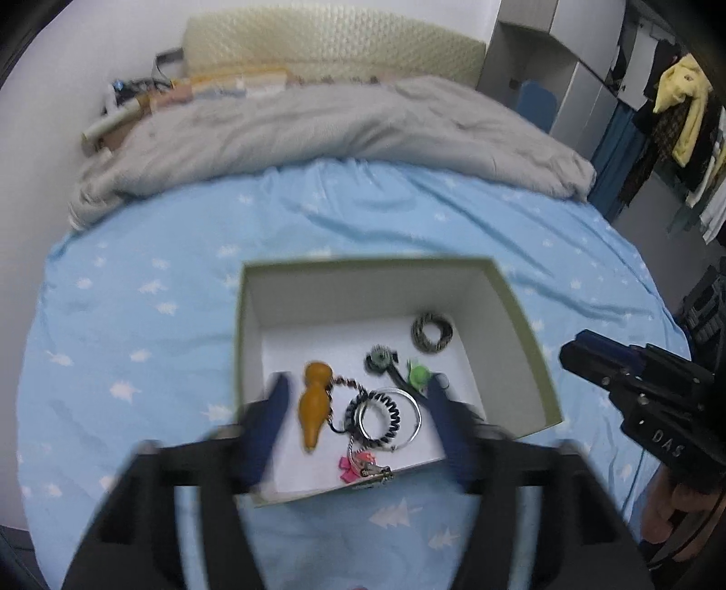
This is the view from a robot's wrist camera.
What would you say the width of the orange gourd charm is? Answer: 1 inch.
